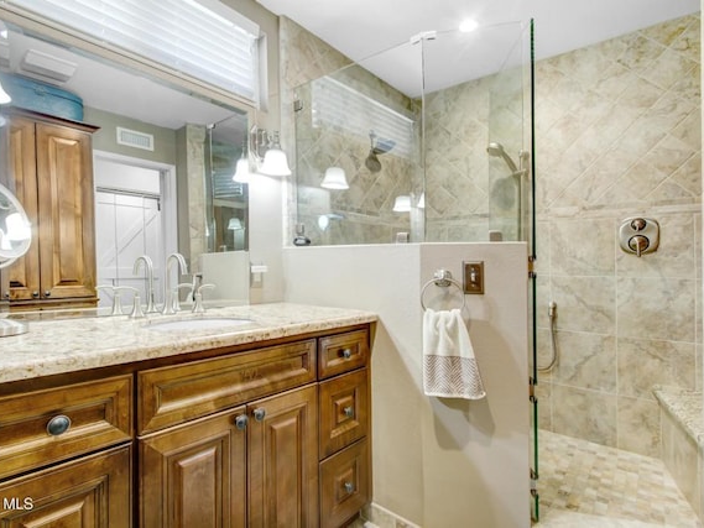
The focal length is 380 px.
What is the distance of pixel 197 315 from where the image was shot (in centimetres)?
163

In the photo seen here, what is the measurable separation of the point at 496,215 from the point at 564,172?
3.31 feet

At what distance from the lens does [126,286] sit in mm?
1517

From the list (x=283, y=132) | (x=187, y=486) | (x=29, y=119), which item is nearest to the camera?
(x=187, y=486)

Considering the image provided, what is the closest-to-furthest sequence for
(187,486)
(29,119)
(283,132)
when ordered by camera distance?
(187,486), (29,119), (283,132)

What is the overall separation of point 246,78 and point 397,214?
1.12 meters

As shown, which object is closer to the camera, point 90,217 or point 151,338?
point 151,338

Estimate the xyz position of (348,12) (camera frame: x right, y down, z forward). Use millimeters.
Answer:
(-22, -1398, 2112)

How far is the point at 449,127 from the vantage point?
8.82 feet

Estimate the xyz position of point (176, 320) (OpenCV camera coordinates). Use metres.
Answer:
(-0.72, 0.23, 1.52)

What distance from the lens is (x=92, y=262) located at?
1.43 metres

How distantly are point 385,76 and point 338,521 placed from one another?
7.67 feet

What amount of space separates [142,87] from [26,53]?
15.3 inches

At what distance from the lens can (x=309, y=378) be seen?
54.0 inches

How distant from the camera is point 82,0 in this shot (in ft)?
4.63

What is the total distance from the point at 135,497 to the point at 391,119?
92.5 inches

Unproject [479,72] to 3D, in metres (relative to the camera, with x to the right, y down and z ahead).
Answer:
(0.77, -1.16, 2.33)

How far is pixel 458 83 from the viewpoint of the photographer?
254cm

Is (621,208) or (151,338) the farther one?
(621,208)

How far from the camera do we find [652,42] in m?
2.25

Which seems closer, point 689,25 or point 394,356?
point 394,356

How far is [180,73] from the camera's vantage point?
171cm

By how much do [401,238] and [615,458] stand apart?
177cm
